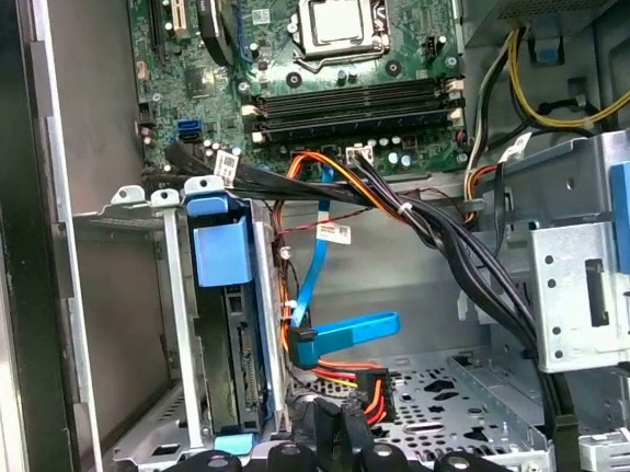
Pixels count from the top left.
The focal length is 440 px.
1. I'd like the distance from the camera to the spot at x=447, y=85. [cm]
31.6
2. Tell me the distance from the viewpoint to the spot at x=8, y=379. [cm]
34.5
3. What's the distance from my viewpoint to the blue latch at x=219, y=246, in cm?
18.8
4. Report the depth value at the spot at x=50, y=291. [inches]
6.7
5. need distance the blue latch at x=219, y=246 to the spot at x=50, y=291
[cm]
7.0
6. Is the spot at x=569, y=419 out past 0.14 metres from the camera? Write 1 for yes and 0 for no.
1
